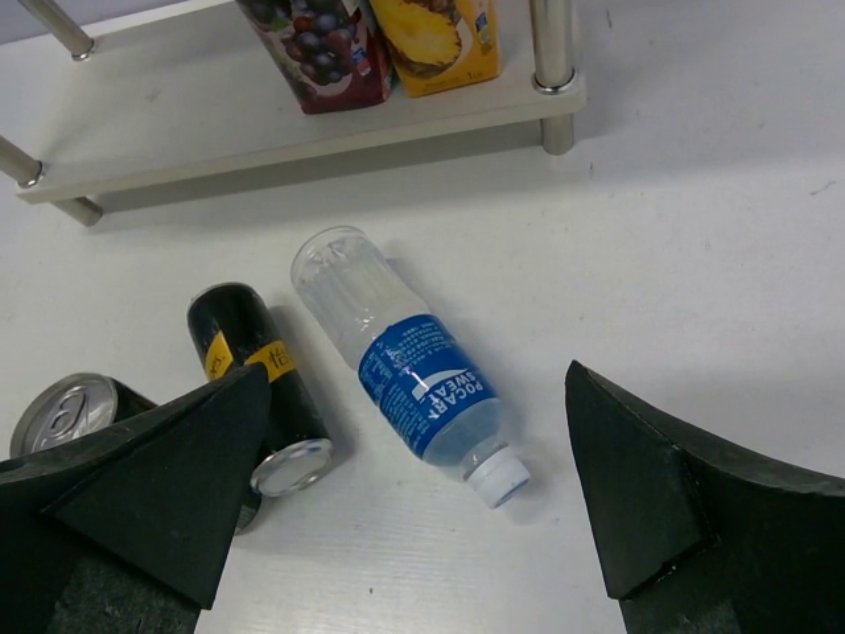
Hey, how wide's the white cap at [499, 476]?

That'd be about 3 centimeters.

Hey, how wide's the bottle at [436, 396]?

That'd be about 6 centimeters.

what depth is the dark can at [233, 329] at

Estimated at 35 centimeters.

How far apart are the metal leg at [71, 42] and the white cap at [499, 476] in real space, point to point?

approx 58 centimeters

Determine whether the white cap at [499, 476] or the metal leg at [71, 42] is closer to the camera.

The closer one is the white cap.

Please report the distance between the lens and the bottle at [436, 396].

About 29 centimeters from the camera.

